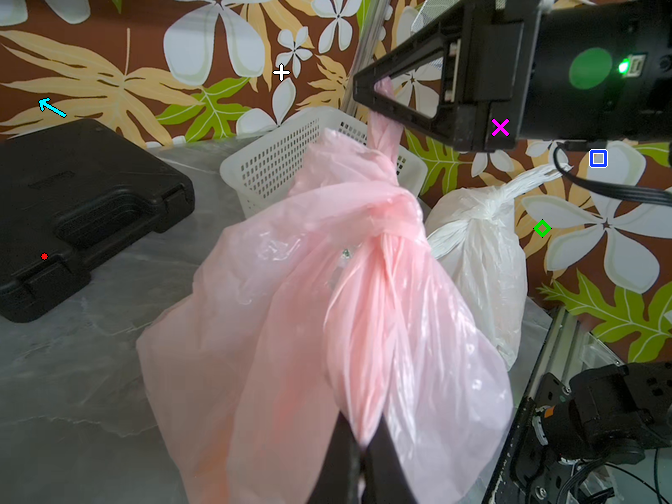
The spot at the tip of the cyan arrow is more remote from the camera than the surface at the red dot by 12.2 cm.
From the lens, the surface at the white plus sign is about 63.5 cm away.
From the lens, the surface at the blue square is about 46.5 cm away.
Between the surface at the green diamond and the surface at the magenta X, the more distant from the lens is the surface at the green diamond.
